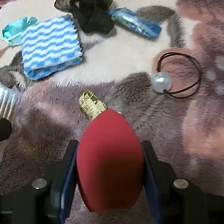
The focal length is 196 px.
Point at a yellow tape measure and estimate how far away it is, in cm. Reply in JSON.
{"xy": [91, 105], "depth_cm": 22.2}
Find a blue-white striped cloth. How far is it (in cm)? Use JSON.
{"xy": [50, 47], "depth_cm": 26.2}
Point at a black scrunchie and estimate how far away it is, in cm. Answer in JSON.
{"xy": [87, 3], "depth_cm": 25.6}
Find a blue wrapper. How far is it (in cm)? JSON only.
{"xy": [136, 22], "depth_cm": 25.5}
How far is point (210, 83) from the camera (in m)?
0.20
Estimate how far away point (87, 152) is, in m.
0.10
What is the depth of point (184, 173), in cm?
17.7
